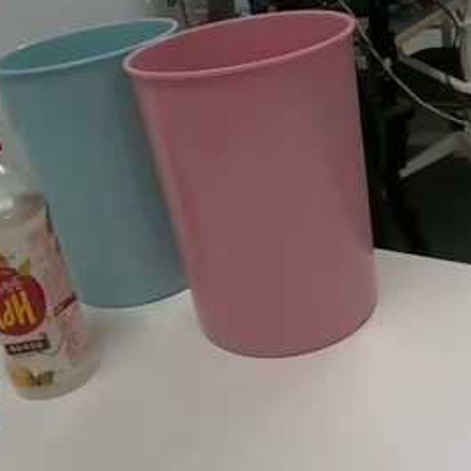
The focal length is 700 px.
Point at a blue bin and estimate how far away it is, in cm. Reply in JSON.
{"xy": [78, 117], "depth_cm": 53.8}
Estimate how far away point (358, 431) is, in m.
0.435
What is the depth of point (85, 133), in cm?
54.4
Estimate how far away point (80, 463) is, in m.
0.452
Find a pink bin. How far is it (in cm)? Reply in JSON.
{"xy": [260, 161], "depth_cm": 44.6}
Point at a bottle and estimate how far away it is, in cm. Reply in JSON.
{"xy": [9, 239], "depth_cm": 46.5}
